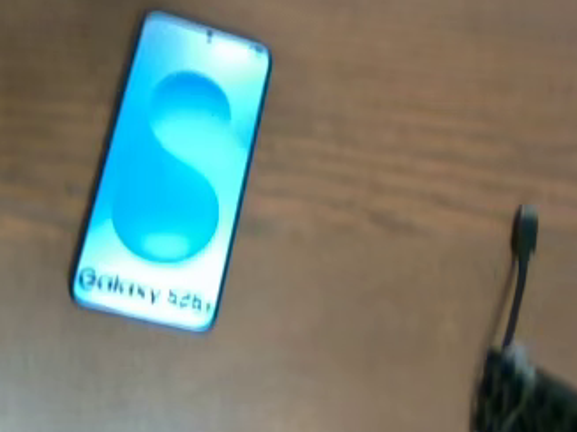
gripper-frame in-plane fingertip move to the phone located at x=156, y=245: left: 2.7 cm, down: 8.3 cm
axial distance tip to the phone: 17.5 cm
